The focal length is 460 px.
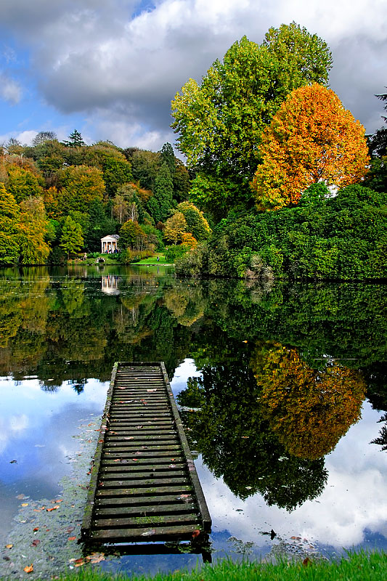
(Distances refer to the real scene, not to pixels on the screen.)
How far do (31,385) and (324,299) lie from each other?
15962 mm

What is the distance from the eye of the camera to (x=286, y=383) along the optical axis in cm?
880

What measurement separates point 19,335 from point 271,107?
86.3 feet

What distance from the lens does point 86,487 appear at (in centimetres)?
499

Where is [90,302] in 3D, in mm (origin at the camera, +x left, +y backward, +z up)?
(4952, -22234, -575)

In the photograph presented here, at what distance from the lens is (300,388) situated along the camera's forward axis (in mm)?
8531

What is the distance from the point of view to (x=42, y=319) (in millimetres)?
16656

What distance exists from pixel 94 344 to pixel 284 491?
8502 mm

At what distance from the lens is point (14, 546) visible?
3.93 m

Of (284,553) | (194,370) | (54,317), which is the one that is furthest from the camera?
(54,317)

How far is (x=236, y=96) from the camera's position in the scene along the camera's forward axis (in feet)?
109

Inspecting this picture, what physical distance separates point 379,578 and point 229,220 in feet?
115

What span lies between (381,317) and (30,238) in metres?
54.8

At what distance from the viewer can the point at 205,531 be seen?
402 centimetres

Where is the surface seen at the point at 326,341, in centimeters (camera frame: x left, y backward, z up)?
(-361, -1259, -139)

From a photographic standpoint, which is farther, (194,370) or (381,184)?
(381,184)

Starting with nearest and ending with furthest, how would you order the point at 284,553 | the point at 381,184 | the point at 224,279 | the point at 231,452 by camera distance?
the point at 284,553 < the point at 231,452 < the point at 381,184 < the point at 224,279

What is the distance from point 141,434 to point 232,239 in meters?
30.2

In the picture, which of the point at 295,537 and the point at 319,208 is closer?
the point at 295,537

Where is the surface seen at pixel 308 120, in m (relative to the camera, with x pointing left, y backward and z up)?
(-7.46, -30.09, 11.02)

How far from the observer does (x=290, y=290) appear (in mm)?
27125

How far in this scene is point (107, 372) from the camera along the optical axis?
32.2 ft

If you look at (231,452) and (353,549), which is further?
(231,452)
